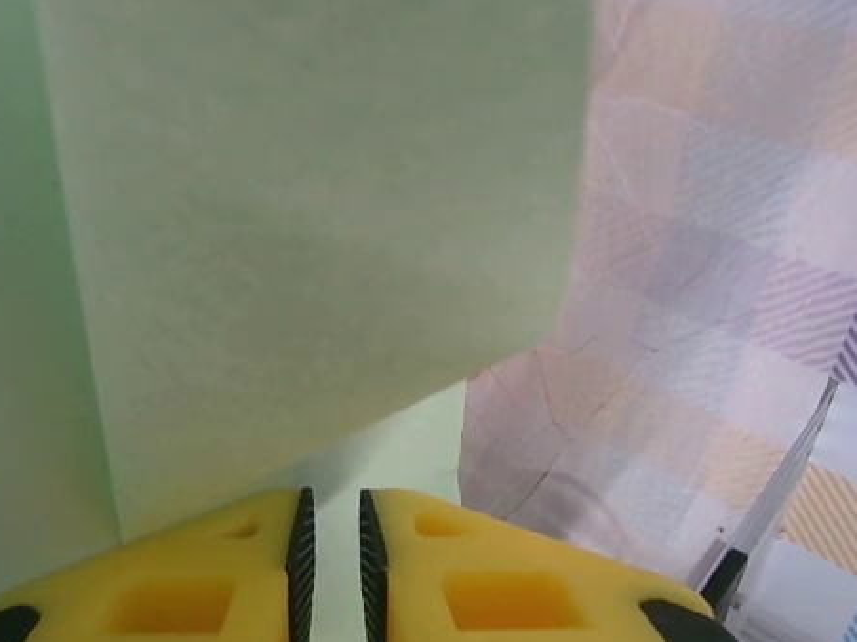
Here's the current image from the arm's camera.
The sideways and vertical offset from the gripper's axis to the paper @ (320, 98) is 0.00 m left and 0.05 m up.
